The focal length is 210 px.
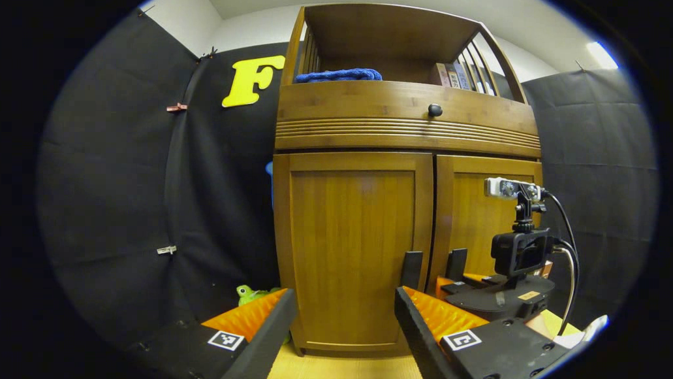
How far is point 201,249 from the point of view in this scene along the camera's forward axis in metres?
0.777

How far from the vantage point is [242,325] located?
82mm

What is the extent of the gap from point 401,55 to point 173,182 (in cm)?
117.2

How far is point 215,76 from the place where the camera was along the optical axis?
0.789m

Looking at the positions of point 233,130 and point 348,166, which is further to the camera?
point 233,130

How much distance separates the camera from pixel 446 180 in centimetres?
32.8

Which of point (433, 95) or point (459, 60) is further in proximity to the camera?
point (459, 60)

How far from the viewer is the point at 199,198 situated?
2.571ft

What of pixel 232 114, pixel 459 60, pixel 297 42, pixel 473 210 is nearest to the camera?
pixel 473 210

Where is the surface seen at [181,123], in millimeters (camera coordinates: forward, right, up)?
(745, -737, 355)

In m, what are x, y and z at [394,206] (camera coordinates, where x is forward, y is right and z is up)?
(0.345, 0.099, -0.033)

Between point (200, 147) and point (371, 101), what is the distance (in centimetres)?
79.4

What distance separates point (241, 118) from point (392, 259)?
0.837 m

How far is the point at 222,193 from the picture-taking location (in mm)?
789

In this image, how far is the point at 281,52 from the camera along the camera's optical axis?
82.5 centimetres

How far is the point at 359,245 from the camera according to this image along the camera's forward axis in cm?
35.4

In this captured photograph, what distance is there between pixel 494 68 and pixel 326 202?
140.9cm

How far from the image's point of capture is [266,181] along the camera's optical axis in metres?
0.797

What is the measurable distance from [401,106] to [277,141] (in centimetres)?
23.5

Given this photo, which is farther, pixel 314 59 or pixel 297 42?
pixel 314 59

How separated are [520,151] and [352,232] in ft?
1.280

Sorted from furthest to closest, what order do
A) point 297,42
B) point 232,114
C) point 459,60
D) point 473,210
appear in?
point 232,114, point 459,60, point 297,42, point 473,210

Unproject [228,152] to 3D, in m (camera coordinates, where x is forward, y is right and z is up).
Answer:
(0.792, -0.458, 0.178)
